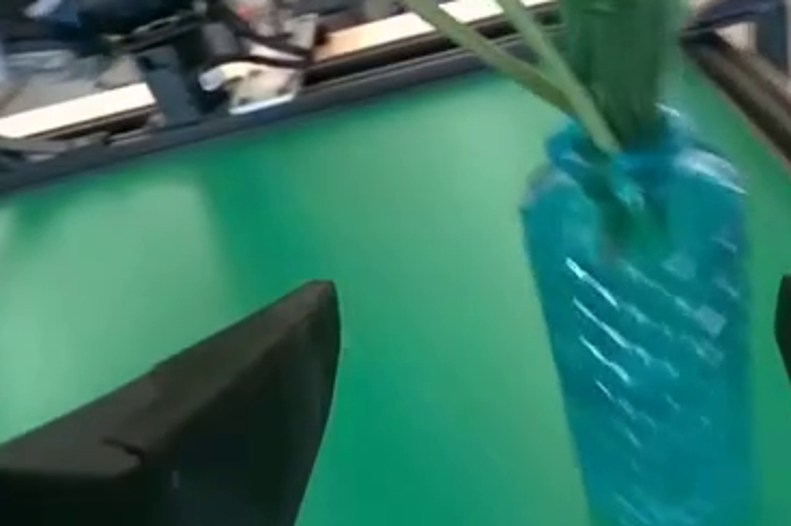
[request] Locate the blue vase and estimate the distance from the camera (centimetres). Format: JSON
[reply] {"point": [637, 331], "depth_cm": 17.9}
